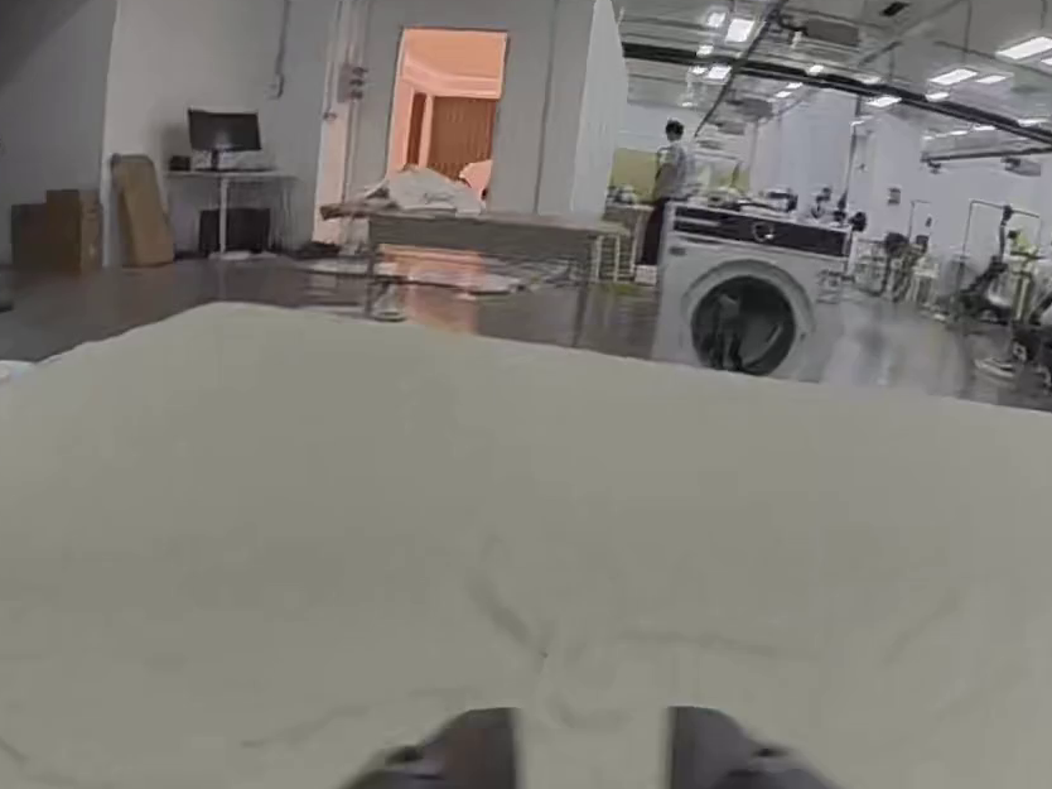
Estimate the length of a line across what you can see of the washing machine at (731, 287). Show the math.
Real span ≈ 60.1 cm
Edges: (660, 277), (838, 303)
Apparent span = sqrt((838 - 660)^2 + (303 - 277)^2) = 180 px
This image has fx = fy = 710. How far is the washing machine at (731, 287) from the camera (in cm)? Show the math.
Depth = focal length * real span / apparent span = 710 * 60.1 / 180 = 237.1 cm
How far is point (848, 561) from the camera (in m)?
0.622
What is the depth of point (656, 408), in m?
1.000
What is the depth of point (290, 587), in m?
0.471
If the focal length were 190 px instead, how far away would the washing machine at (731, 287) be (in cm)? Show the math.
Depth = focal length * real span / apparent span = 190 * 60.1 / 180 = 63.4 cm
